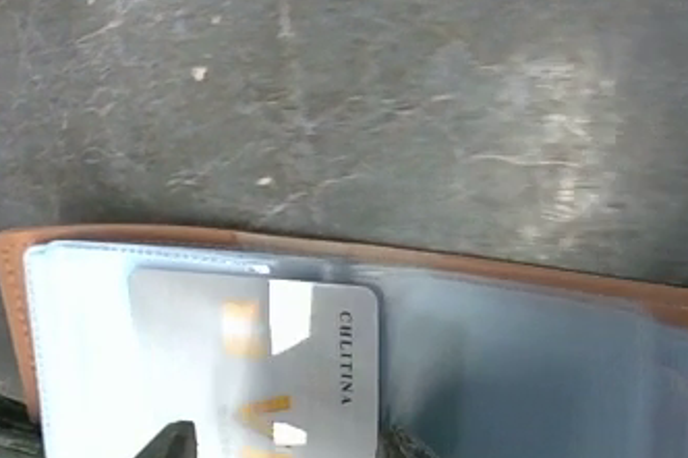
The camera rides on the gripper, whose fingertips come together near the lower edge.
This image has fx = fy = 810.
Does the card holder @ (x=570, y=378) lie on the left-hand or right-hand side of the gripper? right
